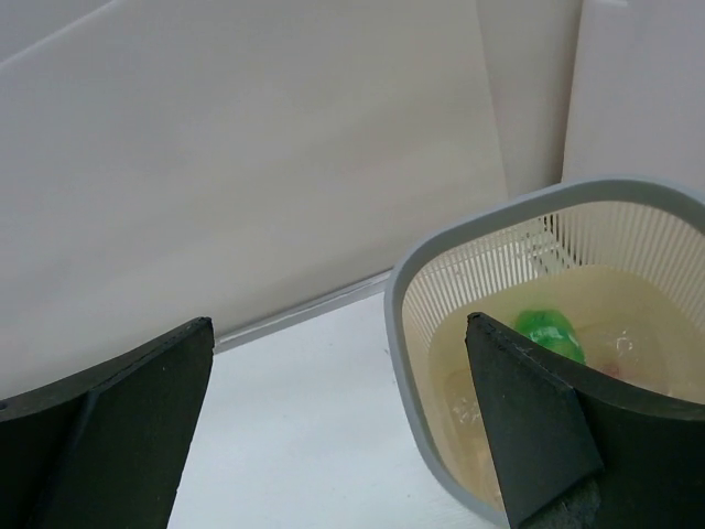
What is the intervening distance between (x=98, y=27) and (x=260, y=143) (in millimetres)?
211

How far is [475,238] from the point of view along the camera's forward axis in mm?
379

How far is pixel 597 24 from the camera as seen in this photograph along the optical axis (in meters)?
0.504

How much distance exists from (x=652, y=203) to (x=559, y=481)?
0.341 meters

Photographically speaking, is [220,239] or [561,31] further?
[220,239]

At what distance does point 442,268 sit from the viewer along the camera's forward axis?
39.4 centimetres

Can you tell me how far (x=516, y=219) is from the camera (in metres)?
0.374

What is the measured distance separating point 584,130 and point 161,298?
703 millimetres

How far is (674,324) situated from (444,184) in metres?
0.382

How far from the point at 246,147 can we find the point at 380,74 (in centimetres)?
19.8

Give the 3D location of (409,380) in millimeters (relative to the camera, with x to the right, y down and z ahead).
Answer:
(38, 79, 304)

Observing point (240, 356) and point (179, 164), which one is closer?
point (179, 164)

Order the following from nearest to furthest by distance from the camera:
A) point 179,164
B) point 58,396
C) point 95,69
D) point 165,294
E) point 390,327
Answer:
1. point 58,396
2. point 390,327
3. point 95,69
4. point 179,164
5. point 165,294

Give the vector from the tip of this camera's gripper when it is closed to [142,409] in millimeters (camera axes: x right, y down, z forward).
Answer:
(-43, 13, -50)

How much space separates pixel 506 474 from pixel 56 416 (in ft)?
0.334

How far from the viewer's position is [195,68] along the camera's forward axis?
49.9 centimetres

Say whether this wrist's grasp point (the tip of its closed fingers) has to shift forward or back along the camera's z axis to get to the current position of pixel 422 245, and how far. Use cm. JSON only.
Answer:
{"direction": "forward", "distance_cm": 22.3}

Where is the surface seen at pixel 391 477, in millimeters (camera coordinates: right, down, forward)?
(47, 268, 553)

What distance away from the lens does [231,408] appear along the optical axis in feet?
2.305

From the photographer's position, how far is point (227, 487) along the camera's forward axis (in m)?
0.619

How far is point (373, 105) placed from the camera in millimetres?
571

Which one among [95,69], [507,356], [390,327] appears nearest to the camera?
[507,356]

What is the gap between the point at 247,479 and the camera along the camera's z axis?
61.6cm

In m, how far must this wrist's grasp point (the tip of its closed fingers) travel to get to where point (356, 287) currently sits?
0.632

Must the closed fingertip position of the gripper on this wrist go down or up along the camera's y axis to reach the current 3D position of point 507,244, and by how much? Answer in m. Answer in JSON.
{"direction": "up", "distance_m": 0.040}

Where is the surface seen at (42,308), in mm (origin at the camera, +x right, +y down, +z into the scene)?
(-513, 66, 707)

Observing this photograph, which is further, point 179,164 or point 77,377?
point 179,164
